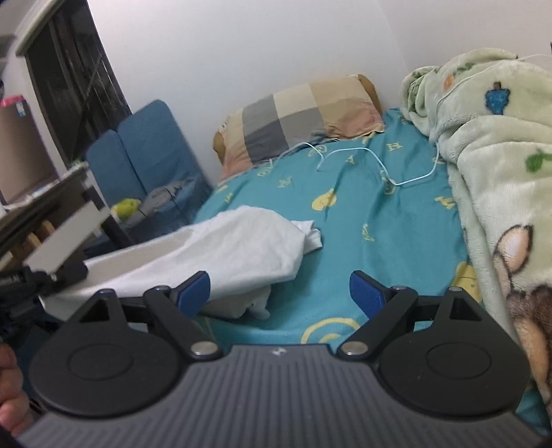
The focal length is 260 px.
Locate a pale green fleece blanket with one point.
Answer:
[500,172]

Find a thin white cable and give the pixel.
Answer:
(379, 161)

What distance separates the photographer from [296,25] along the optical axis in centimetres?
105.8

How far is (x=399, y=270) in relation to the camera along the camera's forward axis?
329mm

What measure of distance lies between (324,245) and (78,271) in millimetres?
367

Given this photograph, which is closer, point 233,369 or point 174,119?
point 233,369

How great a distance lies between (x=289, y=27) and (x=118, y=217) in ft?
4.434

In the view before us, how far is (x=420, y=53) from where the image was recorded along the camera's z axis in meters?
0.915

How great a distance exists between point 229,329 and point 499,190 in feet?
1.217

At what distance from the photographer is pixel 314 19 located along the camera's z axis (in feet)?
3.398

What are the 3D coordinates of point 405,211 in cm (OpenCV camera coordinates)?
(23.7, -0.6, 44.9)

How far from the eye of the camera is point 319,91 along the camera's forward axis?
1.041 metres

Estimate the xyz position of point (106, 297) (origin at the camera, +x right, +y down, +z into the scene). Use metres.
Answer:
(-0.064, 0.030, 0.075)

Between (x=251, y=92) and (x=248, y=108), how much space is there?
173mm

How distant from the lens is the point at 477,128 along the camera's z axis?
266 millimetres

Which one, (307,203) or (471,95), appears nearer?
(471,95)

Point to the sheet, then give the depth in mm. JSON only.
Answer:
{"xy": [379, 234], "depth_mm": 410}

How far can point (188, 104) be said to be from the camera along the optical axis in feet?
4.221

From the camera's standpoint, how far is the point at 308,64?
3.795 ft

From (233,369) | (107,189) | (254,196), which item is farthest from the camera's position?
(107,189)
